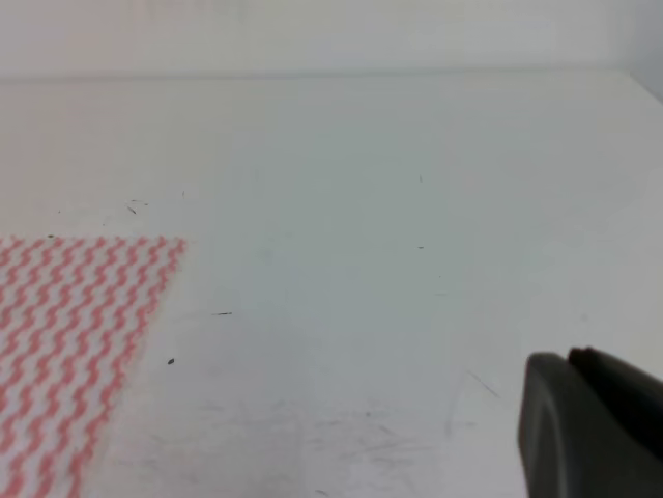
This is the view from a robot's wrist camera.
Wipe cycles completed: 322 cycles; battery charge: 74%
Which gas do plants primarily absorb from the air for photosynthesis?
Carbon dioxide

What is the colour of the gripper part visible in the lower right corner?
Black

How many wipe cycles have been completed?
322 cycles

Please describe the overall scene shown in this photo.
The photo shows a mostly bare, pale surface bearing scattered dark marks and scuffs. A red and white patterned cloth lies at the left, and part of a dark gripper is visible in the lower right corner.

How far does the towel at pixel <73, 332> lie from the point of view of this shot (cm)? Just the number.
34.9

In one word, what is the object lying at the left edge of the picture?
Cloth

